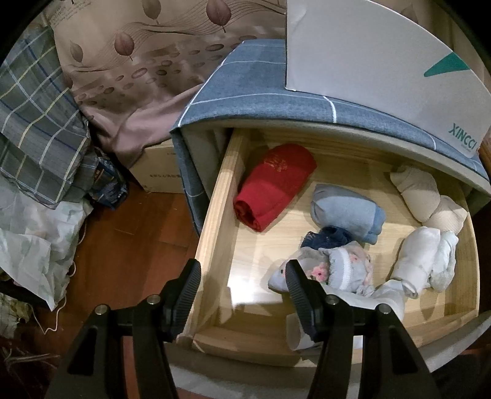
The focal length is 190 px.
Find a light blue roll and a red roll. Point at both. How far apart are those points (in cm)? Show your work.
Light blue roll: at (347, 212), depth ≈ 19.8 cm
Red roll: at (273, 187), depth ≈ 21.0 cm
Gap across the image ≈ 9.2 cm
Depth gap = 21.0 - 19.8 = 1.2 cm
Distance = sqrt(gap across the image^2 + depth gap^2) = sqrt(9.2^2 + 1.2^2) = 9.3 cm
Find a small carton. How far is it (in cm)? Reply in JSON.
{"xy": [160, 172], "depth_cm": 56.4}
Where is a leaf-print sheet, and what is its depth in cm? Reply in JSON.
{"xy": [147, 61], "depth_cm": 35.3}
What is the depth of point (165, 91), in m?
0.464
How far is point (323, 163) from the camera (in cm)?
27.8
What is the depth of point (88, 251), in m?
0.590
